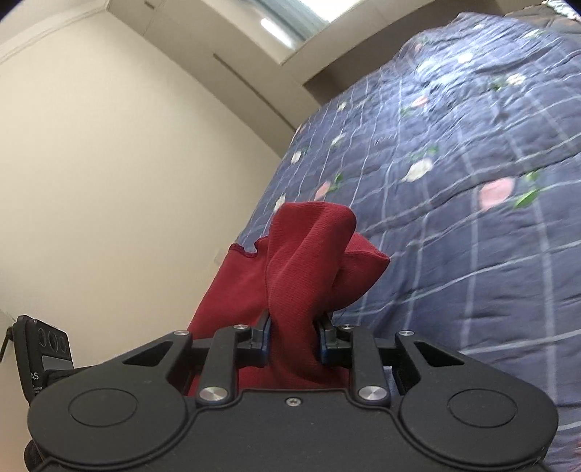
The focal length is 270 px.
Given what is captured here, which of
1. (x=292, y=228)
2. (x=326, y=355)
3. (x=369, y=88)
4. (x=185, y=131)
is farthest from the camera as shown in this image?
(x=185, y=131)

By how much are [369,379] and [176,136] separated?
5.738ft

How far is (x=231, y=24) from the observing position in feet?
4.083

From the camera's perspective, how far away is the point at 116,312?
1.044m

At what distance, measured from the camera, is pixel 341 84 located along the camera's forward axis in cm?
167.2

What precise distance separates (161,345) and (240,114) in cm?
206.8

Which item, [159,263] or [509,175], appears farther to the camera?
[159,263]

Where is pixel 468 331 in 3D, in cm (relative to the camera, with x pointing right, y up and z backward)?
(13.6, -6.4, -17.3)

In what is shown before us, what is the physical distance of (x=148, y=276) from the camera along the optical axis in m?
1.203

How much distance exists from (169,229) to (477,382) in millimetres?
1473

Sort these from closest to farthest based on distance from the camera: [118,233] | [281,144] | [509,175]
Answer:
1. [509,175]
2. [118,233]
3. [281,144]

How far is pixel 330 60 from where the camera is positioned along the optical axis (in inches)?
53.32

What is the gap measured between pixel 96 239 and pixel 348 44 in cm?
171.7

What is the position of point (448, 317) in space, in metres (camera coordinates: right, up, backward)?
(0.128, -0.057, -0.195)

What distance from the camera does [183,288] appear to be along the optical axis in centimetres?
131.7

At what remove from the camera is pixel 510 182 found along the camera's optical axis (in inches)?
8.34

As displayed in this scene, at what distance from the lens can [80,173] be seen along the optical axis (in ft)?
3.327

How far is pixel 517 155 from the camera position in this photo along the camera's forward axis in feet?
0.715

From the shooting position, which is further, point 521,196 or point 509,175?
point 509,175

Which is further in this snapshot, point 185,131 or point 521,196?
point 185,131

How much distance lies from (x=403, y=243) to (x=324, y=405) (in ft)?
0.915

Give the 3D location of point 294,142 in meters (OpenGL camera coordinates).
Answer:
(-0.001, 0.427, -1.032)

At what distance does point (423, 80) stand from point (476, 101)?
0.295 metres
